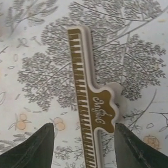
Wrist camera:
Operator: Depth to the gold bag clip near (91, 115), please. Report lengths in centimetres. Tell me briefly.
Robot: It's roughly 21.6 cm from the lens.
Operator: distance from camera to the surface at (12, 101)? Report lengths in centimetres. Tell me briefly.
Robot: About 25.3 cm.
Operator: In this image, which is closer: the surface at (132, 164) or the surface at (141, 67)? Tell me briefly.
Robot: The surface at (132, 164) is in front.
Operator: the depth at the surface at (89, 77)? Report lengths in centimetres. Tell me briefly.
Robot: I'd estimate 20.9 cm.
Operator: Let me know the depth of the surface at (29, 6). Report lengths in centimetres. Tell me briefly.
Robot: I'd estimate 22.0 cm.
